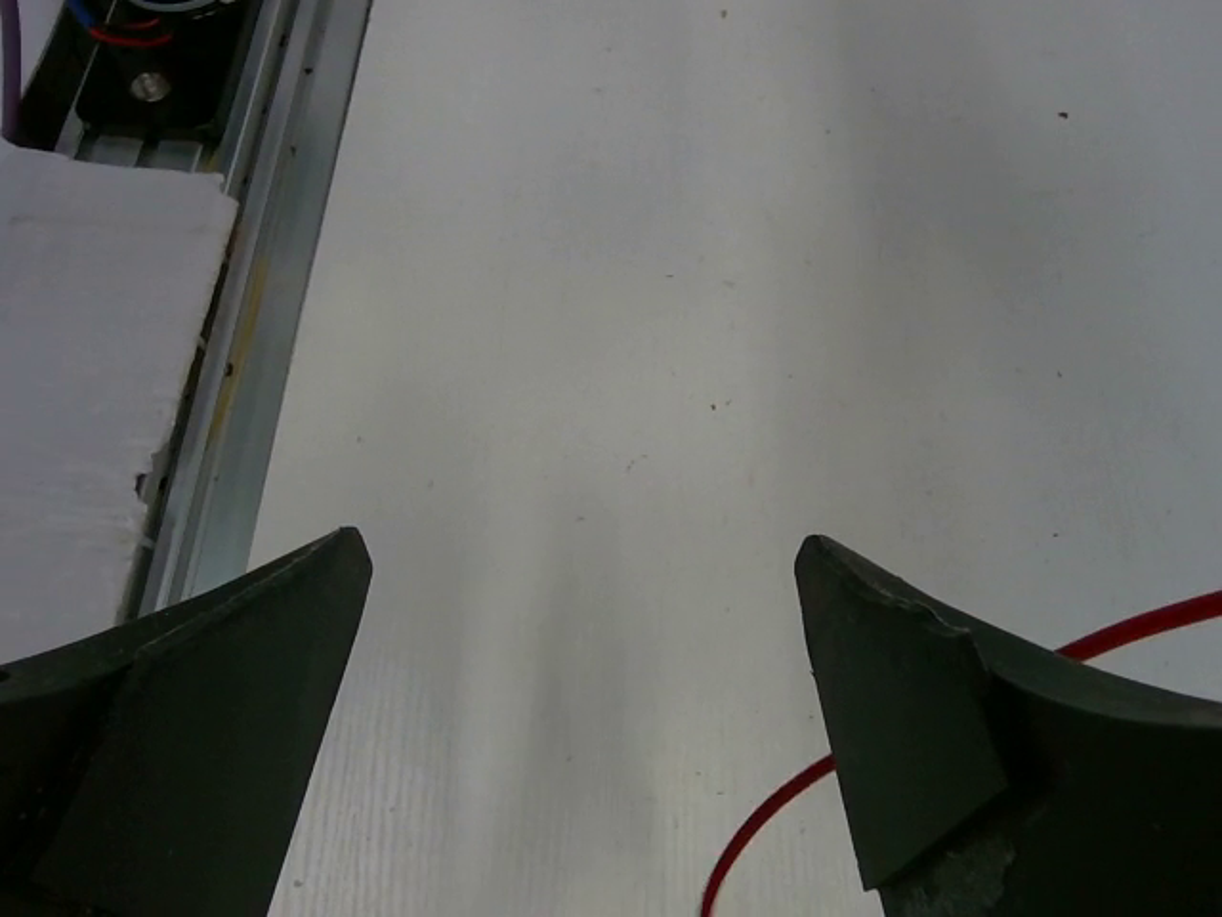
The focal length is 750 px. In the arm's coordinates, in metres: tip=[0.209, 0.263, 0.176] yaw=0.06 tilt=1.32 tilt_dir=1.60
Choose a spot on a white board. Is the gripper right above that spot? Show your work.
White board: at (96, 383)
Going straight down, the gripper lands at: (549, 681)
Offset right in the image ≈ -0.203 m
Offset up in the image ≈ 0.122 m
Image right, in the arm's axes = (cos(yaw), sin(yaw)) = (cos(0.06), sin(0.06)) = (0.998, 0.060)
Image up, in the arm's axes = (-sin(yaw), cos(yaw)) = (-0.060, 0.998)
Move = offset right * image right + offset up * image up = -0.203 * (0.998, 0.060) + 0.122 * (-0.060, 0.998) = (-0.210, 0.110) m
Target = tip + move = (0.209, 0.263) + (-0.210, 0.110) = (-0.001, 0.373) m
Length of the move = sqrt((-0.210)^2 + 0.110^2) = 0.237 m
Lined up (within 0.02 m)? 0.237 >= 0.02, so no
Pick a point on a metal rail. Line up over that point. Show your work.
Metal rail: at (270, 251)
Going straight down, the gripper lands at: (549, 681)
Offset right in the image ≈ -0.145 m
Offset up in the image ≈ 0.203 m
Image right, in the arm's axes = (cos(yaw), sin(yaw)) = (cos(0.06), sin(0.06)) = (0.998, 0.060)
Image up, in the arm's axes = (-sin(yaw), cos(yaw)) = (-0.060, 0.998)
Move = offset right * image right + offset up * image up = -0.145 * (0.998, 0.060) + 0.203 * (-0.060, 0.998) = (-0.157, 0.194) m
Target = tip + move = (0.209, 0.263) + (-0.157, 0.194) = (0.052, 0.457) m
Length of the move = sqrt((-0.157)^2 + 0.194^2) = 0.250 m
Already lined up (within 0.02 m)? 0.250 >= 0.02, so no
